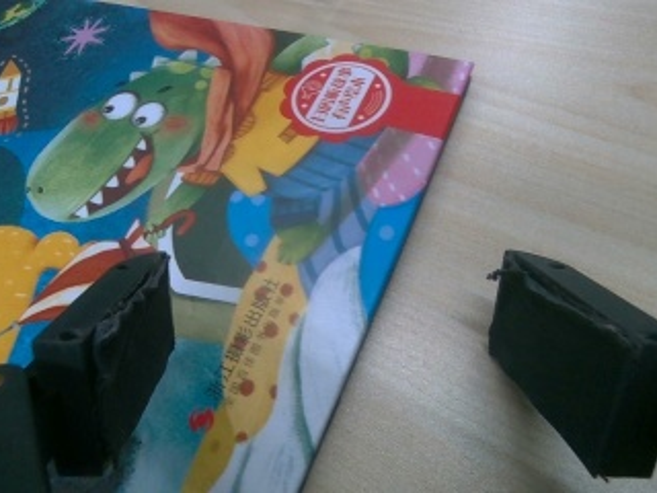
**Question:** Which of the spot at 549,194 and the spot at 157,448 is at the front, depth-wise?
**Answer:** The spot at 157,448

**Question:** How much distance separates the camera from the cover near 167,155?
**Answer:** 13.5 centimeters

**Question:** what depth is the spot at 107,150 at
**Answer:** 14.1 centimeters

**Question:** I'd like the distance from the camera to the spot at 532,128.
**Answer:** 14.3 centimeters

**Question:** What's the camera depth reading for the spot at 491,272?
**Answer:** 12.1 centimeters

